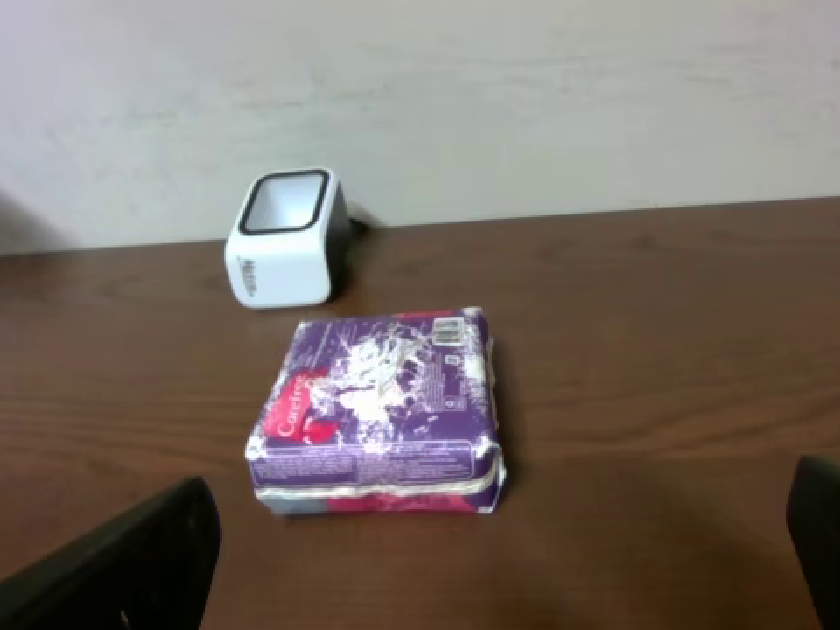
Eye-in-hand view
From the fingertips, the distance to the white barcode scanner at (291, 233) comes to 42 cm.
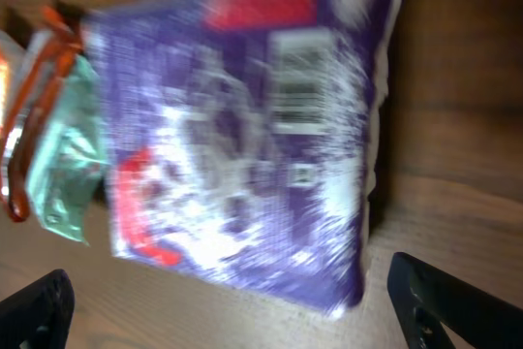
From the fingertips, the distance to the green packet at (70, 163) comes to 16 cm.
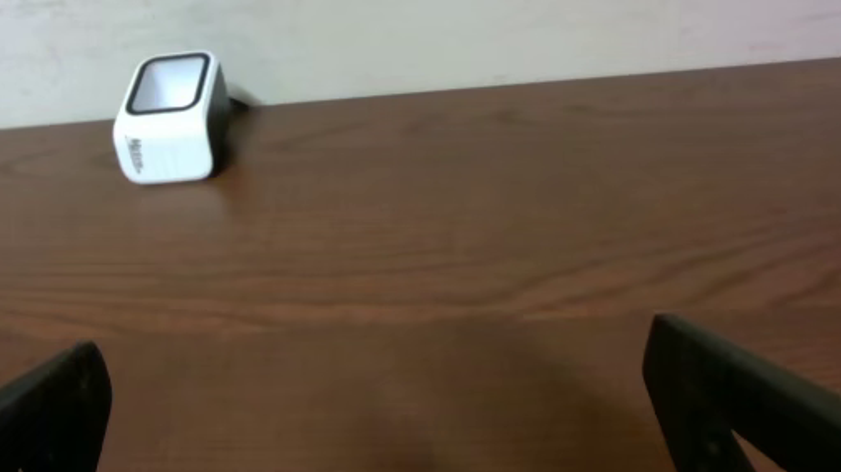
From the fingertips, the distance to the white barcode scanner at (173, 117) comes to 42 cm.
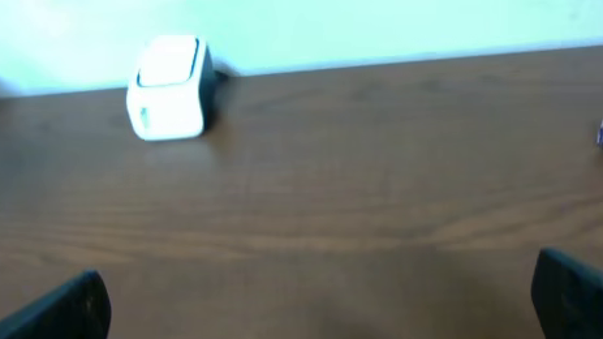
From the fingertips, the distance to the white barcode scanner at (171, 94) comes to 44 cm.
